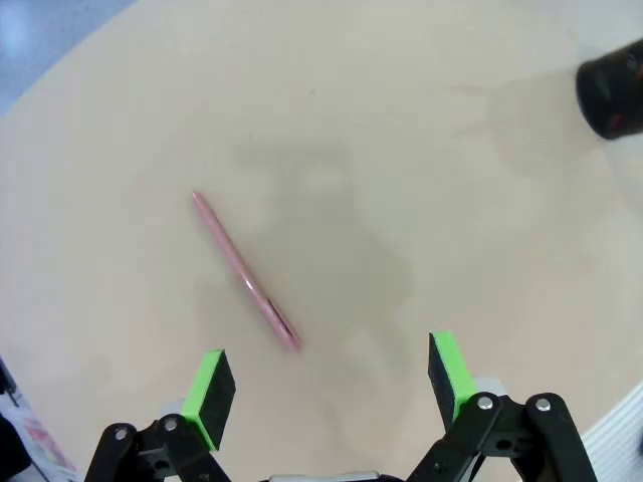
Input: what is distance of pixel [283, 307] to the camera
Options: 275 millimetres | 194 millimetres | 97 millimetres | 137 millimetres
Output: 275 millimetres
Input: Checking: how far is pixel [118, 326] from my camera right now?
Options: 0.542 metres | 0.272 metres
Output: 0.272 metres
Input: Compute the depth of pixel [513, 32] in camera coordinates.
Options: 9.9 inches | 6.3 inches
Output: 9.9 inches
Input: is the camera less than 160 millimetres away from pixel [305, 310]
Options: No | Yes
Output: No
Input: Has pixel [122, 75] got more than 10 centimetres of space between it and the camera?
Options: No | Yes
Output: Yes
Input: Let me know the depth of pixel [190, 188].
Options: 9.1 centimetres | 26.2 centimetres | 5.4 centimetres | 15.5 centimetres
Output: 26.2 centimetres
